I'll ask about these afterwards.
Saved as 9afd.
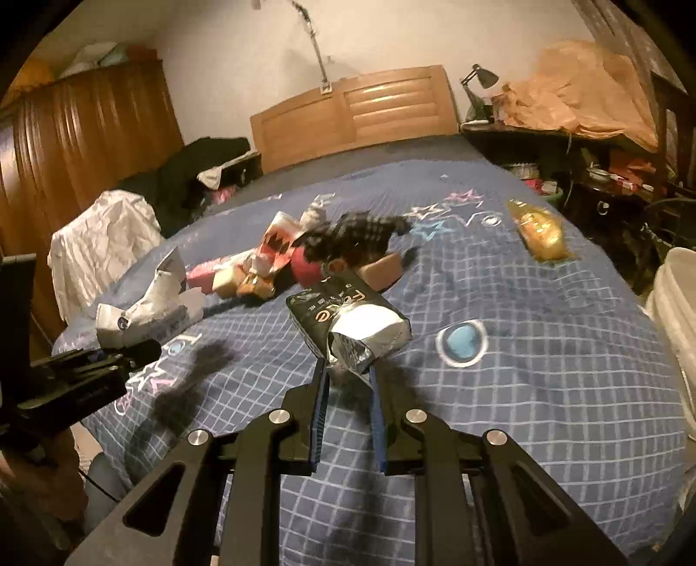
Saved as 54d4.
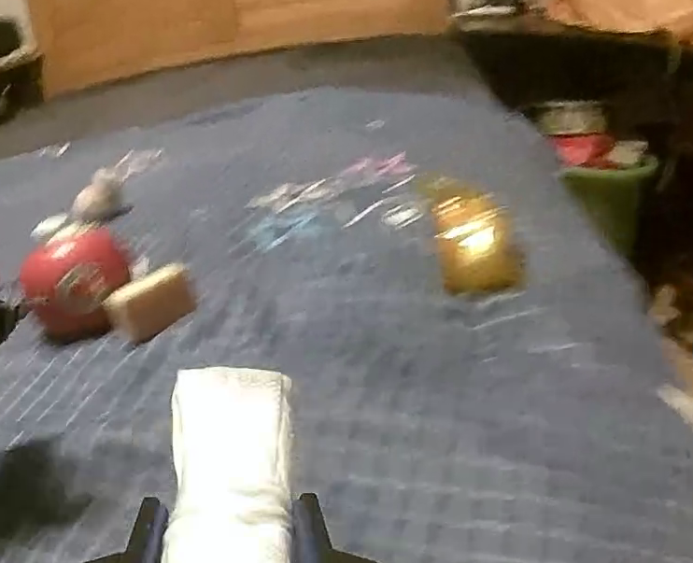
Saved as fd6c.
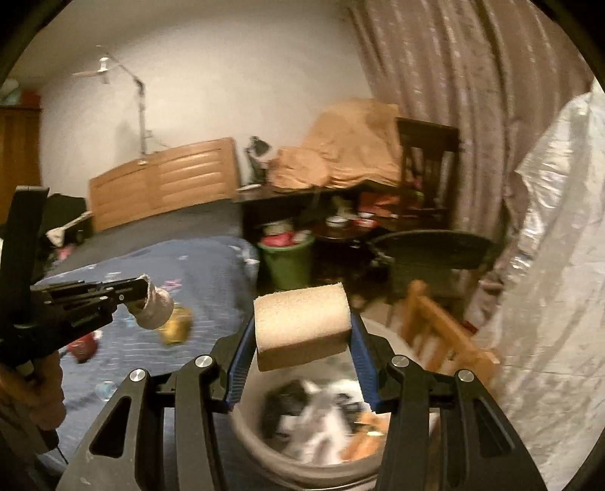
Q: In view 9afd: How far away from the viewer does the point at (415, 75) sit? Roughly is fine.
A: 1284 mm
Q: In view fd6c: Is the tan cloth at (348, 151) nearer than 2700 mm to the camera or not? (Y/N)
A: Y
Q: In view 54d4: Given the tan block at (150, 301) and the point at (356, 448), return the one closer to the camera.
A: the point at (356, 448)
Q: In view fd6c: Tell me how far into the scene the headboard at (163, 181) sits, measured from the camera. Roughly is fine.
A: 1646 mm
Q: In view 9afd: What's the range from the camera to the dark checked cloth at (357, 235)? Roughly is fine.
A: 275 mm
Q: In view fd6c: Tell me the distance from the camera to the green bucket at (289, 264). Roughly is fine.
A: 1381 mm
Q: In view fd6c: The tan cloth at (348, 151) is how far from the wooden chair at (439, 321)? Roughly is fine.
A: 1300 mm
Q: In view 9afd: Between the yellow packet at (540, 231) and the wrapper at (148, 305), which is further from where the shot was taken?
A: the yellow packet
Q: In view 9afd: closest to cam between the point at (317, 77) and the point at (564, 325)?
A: the point at (564, 325)
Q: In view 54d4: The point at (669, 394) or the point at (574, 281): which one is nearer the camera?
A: the point at (669, 394)
